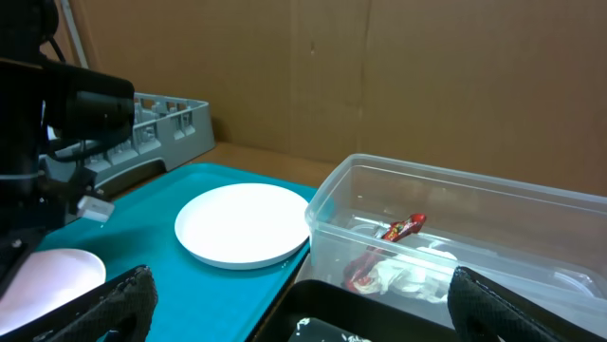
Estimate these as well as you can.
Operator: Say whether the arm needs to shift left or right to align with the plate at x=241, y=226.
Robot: left
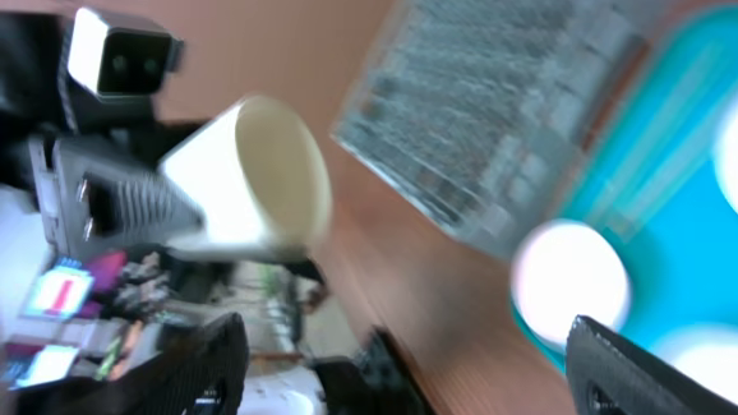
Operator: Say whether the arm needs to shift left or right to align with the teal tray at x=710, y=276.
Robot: right
